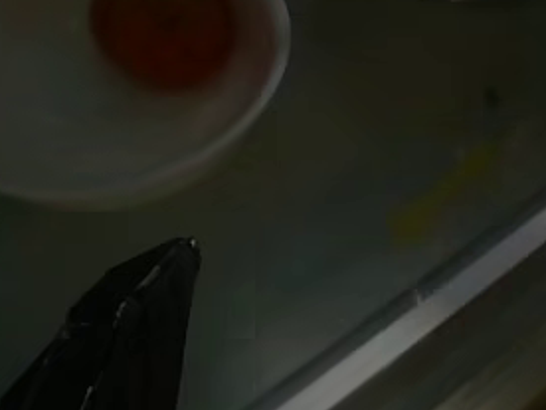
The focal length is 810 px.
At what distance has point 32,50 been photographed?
0.391m

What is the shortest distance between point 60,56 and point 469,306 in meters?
0.224

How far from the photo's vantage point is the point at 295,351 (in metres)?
0.350

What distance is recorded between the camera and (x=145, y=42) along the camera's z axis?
371 millimetres

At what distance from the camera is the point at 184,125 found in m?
0.384

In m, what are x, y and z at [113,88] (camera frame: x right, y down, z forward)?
(-0.073, -0.055, 0.392)

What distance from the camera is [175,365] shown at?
10.3 centimetres

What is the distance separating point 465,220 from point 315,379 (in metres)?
0.112

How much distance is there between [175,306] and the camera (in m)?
0.102

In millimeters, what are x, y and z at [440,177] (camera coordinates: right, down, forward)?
(85, -14, 403)

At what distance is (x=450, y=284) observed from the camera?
348 millimetres

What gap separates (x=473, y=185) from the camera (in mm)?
400

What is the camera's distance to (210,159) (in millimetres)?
343

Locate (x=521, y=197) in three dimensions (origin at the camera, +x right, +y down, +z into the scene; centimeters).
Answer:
(12.6, -0.4, 39.5)
